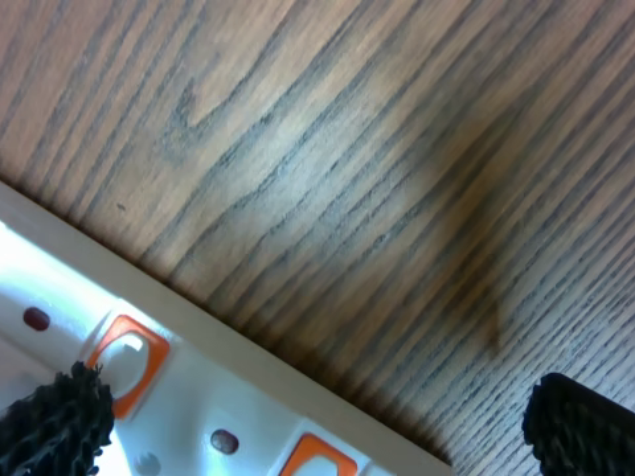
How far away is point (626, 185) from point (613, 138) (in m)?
0.012

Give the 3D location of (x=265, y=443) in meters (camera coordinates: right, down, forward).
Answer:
(-0.012, 0.049, 0.103)

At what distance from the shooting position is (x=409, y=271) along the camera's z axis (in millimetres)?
113

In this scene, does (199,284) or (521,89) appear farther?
(199,284)

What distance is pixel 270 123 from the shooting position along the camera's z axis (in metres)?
0.112

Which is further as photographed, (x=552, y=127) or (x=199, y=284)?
(x=199, y=284)

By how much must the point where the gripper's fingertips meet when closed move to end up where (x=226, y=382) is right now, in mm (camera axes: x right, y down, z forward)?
(-24, 1, 10)

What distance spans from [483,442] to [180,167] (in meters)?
0.113

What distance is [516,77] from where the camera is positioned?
10.0cm

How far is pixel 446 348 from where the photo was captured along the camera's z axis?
115 mm

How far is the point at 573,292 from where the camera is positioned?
4.20 inches

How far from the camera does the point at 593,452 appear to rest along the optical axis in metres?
0.077

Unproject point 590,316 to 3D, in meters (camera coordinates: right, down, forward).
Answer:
(0.070, 0.020, 0.107)

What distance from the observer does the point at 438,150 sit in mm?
106

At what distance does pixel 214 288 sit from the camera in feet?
0.405

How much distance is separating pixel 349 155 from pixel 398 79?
2.2 centimetres

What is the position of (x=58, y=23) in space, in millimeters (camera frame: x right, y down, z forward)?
(-70, -59, 117)

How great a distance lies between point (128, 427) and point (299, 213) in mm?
67

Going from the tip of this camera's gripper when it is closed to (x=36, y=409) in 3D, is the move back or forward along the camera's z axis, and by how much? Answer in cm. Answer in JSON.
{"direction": "back", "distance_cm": 2.1}

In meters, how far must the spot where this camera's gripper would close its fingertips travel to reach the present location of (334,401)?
0.024

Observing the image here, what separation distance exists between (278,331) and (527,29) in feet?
0.325

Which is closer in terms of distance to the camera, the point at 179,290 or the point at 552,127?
the point at 552,127

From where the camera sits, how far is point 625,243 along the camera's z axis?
0.336 ft

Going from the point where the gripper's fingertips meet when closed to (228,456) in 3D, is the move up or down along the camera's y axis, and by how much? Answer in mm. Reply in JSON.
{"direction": "down", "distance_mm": 18}

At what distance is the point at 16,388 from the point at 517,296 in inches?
4.55
